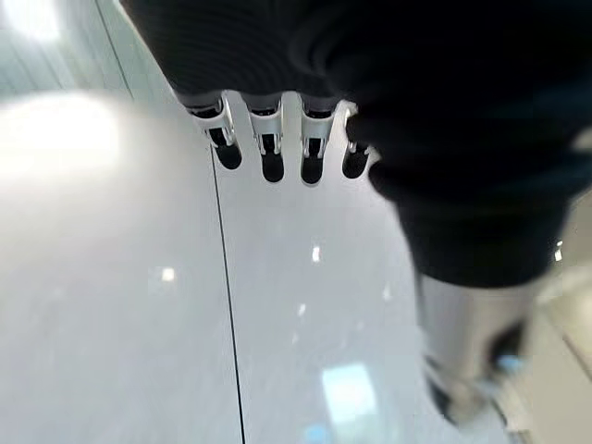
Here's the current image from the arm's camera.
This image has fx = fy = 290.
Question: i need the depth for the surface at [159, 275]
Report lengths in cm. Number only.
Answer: 76.2

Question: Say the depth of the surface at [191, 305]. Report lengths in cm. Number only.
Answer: 72.5

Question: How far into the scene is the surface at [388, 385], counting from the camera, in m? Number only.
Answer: 0.682

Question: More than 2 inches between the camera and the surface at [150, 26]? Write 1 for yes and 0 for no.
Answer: 1

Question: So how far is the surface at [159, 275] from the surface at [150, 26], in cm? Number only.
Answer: 78.4

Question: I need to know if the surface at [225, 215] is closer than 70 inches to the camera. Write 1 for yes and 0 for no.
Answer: 1

